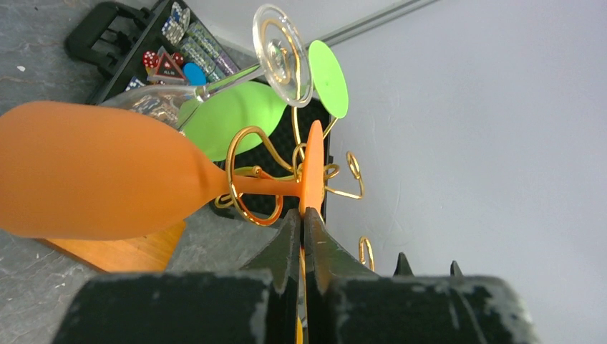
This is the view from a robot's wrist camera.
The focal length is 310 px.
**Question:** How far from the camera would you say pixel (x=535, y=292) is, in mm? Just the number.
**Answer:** 733

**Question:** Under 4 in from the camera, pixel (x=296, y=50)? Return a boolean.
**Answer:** false

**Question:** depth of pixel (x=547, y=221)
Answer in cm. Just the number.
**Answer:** 71.3

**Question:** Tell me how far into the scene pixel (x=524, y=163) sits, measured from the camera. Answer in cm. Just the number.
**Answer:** 72.5

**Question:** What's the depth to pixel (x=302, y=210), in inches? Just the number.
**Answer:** 5.2

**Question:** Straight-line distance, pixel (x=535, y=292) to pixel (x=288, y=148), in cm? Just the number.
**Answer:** 68.3

